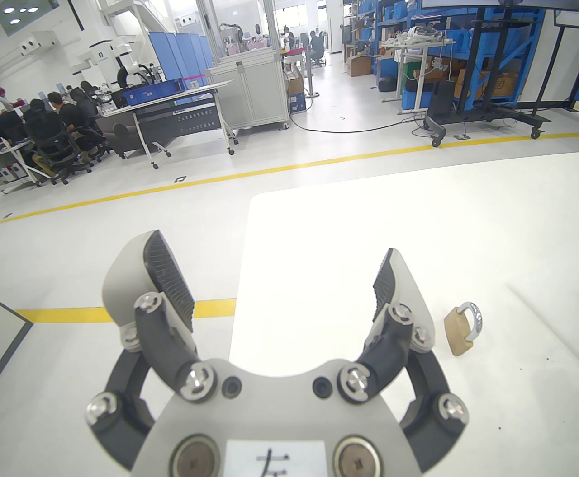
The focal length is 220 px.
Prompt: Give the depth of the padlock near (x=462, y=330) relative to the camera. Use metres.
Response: ~0.235 m.

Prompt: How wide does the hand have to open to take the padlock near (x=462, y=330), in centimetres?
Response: ~4.3 cm.

